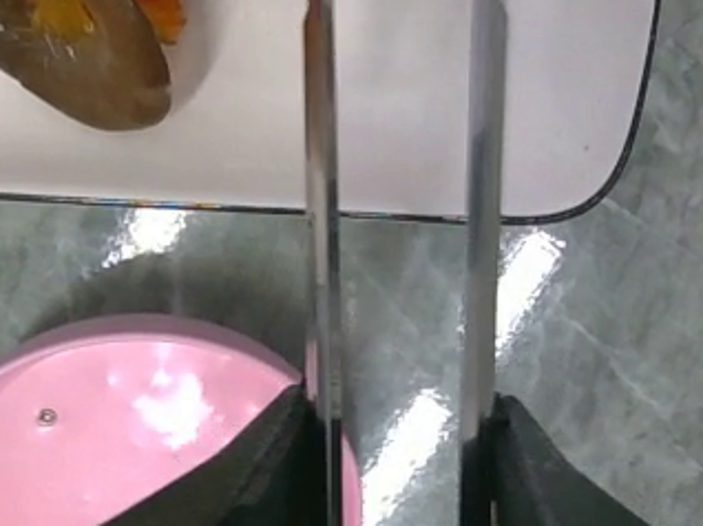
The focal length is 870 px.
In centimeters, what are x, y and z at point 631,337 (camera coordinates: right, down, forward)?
(8.0, 2.1, 23.9)

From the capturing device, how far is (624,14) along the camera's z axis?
193 mm

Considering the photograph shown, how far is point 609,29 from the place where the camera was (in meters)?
0.196

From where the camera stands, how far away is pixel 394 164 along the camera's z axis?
20.5 centimetres

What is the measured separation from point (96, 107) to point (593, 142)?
11.3 cm

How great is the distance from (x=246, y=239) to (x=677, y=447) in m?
0.139

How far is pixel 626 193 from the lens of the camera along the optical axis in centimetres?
22.9

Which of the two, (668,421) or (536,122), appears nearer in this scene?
(536,122)

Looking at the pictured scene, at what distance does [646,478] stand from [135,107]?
0.176m

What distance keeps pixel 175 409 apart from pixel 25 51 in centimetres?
9.5

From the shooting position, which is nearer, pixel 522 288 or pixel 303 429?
pixel 303 429

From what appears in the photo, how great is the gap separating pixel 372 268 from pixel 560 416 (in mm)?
70

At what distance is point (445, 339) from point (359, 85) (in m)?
0.074

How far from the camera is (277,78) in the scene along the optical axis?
211 millimetres

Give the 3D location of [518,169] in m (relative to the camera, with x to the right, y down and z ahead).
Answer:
(0.040, -0.022, 0.203)

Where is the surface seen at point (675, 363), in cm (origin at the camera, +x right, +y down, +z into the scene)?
(9.4, 2.9, 24.1)

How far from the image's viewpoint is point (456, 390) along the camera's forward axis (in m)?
0.244

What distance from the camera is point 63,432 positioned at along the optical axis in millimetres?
232

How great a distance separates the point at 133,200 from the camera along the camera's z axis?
20.0cm

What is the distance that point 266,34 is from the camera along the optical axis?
210 millimetres

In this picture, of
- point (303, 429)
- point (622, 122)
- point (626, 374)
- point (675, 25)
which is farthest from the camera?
point (626, 374)

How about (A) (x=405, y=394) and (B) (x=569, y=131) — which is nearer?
(B) (x=569, y=131)

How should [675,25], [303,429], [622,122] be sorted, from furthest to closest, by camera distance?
[675,25] > [622,122] > [303,429]
